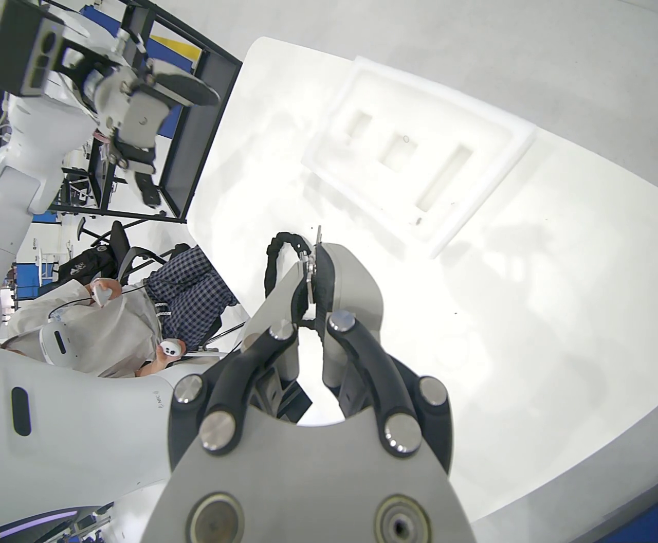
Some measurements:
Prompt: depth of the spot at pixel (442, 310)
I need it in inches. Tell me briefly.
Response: Roughly 14.7 inches from the viewpoint.

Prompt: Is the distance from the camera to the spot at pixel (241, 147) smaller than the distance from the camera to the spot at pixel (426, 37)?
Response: Yes.

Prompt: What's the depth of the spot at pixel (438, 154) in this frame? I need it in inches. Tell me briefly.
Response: 13.6 inches from the camera.

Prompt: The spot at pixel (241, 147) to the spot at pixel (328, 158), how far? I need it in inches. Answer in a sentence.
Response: That's roughly 12.7 inches.

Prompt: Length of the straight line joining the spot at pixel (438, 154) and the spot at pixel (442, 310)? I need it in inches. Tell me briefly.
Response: Estimated: 9.2 inches.

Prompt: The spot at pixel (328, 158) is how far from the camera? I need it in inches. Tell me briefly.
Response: Roughly 17.6 inches from the viewpoint.

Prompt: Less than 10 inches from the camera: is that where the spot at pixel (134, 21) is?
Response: No.

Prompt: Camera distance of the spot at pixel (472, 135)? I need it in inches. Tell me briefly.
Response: Roughly 12.4 inches from the viewpoint.

